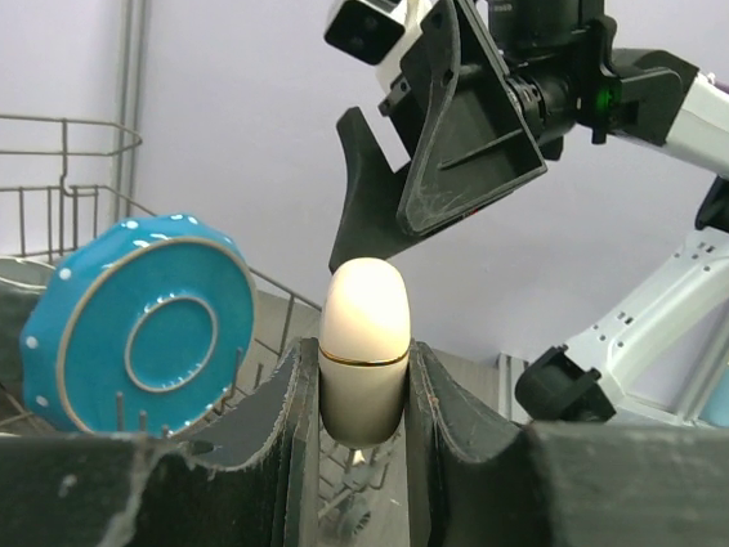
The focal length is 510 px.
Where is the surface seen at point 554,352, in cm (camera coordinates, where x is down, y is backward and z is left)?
(8.0, -50.9, -19.4)

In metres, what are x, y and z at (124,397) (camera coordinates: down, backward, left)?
(0.091, -0.370, 0.176)

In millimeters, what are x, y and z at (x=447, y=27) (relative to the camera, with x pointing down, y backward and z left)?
(-119, -246, -40)

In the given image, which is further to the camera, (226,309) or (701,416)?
(701,416)

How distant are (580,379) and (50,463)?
19.65 inches

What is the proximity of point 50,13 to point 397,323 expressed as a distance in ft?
2.681

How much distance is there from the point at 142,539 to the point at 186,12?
3.072 feet

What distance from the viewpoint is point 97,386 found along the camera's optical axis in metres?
0.352

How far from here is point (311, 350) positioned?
5.19 inches

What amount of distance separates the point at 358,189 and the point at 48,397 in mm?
245

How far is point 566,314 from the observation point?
79.0cm

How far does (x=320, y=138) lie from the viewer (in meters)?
0.820

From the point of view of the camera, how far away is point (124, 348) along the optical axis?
0.360 m

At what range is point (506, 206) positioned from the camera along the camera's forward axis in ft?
2.525

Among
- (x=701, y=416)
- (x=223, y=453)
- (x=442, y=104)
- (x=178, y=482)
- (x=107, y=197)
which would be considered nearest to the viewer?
(x=178, y=482)

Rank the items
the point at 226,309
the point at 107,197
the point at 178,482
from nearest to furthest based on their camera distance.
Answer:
the point at 178,482, the point at 226,309, the point at 107,197

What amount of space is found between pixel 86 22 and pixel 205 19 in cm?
17.0

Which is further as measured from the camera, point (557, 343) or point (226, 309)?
point (557, 343)

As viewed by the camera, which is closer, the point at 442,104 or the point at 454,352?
the point at 442,104

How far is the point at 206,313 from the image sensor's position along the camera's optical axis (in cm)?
41.2

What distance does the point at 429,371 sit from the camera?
11.4 centimetres

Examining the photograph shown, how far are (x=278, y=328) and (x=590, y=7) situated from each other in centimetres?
57.1

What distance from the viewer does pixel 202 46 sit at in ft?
2.722
